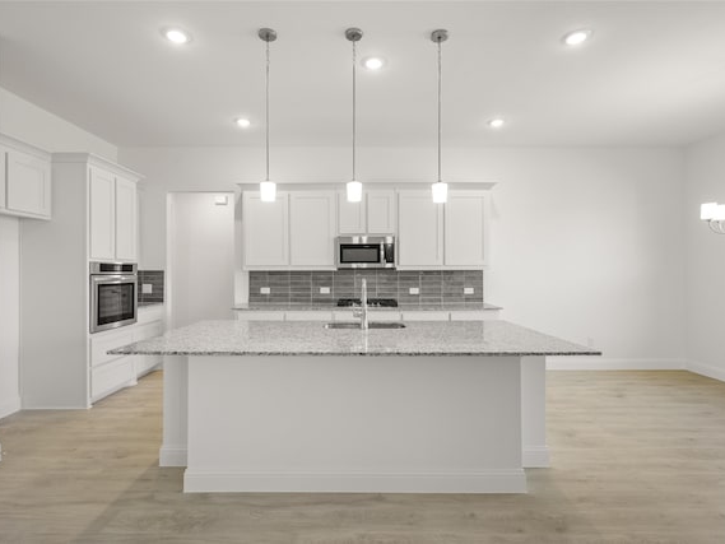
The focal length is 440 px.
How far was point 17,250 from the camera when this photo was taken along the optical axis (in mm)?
3928

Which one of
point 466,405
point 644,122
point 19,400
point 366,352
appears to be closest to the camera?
point 366,352

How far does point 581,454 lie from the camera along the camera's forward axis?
3069 millimetres

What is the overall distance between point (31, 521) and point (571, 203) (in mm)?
6040

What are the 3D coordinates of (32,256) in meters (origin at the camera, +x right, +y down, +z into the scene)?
(-3.05, -0.14, 3.96)

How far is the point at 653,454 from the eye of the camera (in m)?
3.08

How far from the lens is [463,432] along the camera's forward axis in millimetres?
2541

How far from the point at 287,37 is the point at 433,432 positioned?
2695mm

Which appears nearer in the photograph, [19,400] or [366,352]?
[366,352]

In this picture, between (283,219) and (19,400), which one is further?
(283,219)

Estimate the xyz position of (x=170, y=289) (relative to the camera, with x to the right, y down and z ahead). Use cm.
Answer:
(-251, 23, 565)

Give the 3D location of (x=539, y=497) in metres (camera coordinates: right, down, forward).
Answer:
(0.99, 1.27, 2.49)

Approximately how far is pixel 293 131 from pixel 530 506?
421cm

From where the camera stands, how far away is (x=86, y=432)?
11.2 feet

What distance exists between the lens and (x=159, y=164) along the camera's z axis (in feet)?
18.3

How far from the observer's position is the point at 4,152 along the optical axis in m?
3.39

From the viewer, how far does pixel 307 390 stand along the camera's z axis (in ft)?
8.34

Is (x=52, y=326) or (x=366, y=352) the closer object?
(x=366, y=352)

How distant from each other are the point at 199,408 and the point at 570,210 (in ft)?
16.7

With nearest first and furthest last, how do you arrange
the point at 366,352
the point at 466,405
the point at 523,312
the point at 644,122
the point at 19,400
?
the point at 366,352
the point at 466,405
the point at 19,400
the point at 644,122
the point at 523,312

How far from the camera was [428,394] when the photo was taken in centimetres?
255

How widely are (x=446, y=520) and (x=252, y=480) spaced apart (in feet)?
3.60

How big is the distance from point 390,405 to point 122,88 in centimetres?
346
